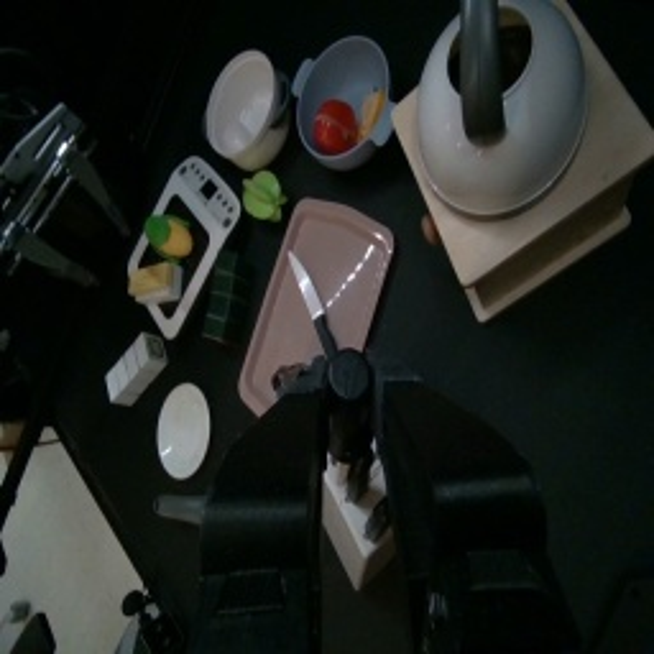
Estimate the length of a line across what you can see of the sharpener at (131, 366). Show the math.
Actual size ≈ 5.4 cm
Endpoints: (120, 357), (149, 381)
Size in pixels = √((149 - 120)² + (381 - 357)²) = 38 px
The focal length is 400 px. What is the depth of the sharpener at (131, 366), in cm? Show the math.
Distance from the camera = focal length × actual size / size in pixels = 400 × 5.4 / 38 = 56.8 cm
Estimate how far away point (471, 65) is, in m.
0.227
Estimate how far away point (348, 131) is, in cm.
47.9
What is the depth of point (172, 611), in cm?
53.5
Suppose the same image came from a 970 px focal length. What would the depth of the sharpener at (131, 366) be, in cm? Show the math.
Distance from the camera = focal length × actual size / size in pixels = 970 × 5.4 / 38 = 137.8 cm
